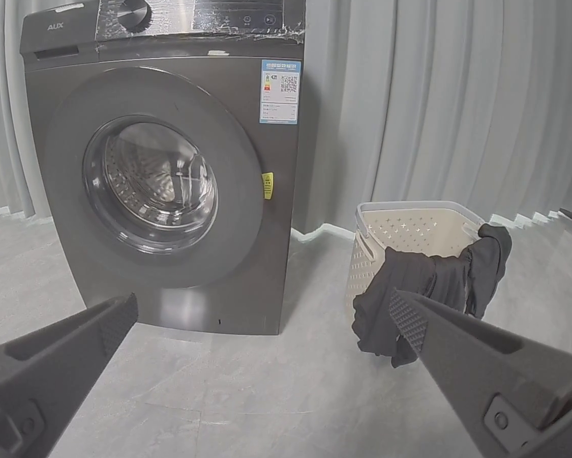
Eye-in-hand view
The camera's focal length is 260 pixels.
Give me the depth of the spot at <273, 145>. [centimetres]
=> 45.3cm
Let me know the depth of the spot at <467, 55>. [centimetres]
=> 84.4cm
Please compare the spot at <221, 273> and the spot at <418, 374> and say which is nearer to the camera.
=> The spot at <221, 273>
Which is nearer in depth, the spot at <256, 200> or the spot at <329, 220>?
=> The spot at <256, 200>
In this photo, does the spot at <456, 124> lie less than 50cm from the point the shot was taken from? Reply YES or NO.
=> NO
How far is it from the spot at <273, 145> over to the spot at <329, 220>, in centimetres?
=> 84.5cm
